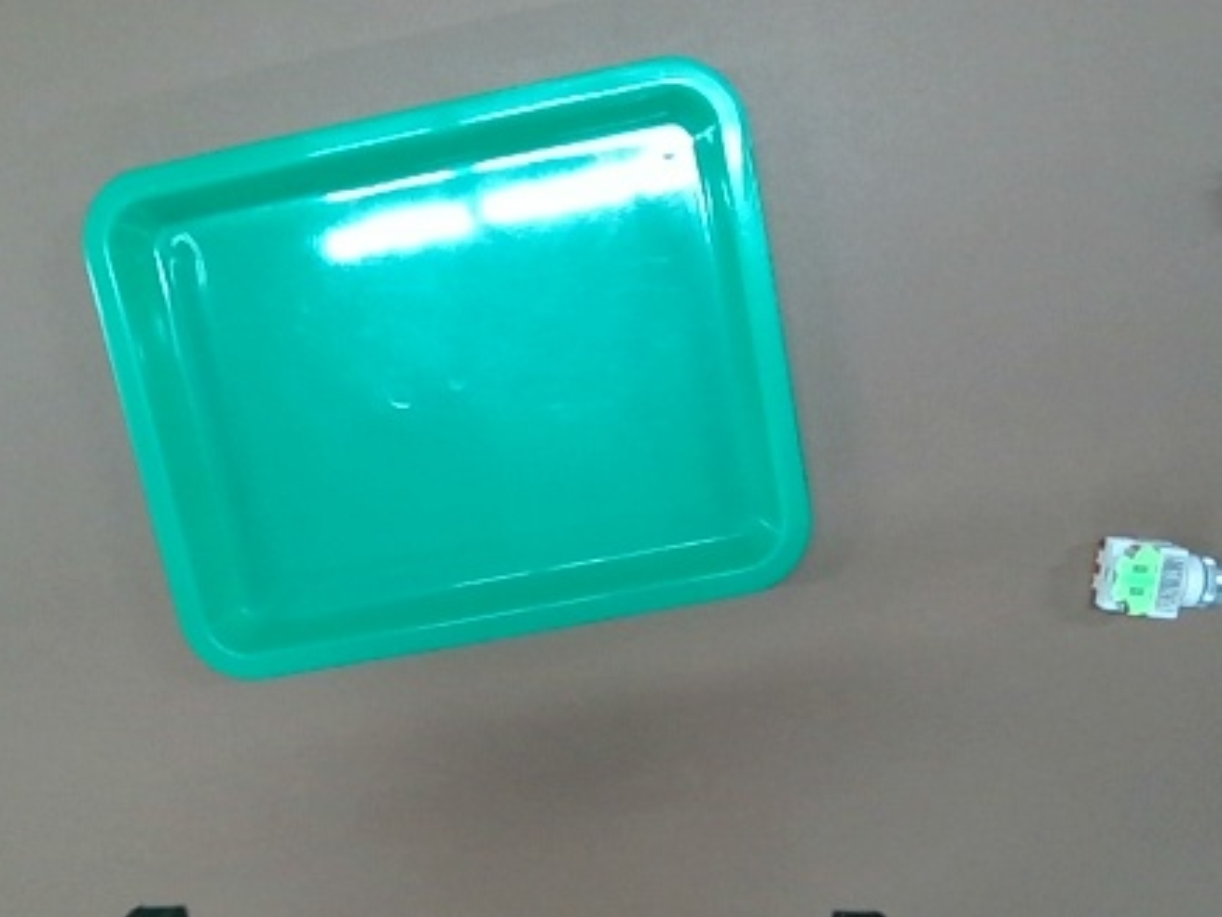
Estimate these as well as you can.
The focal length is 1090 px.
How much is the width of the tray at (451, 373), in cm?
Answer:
33.2 centimetres
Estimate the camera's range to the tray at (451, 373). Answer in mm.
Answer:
567 millimetres
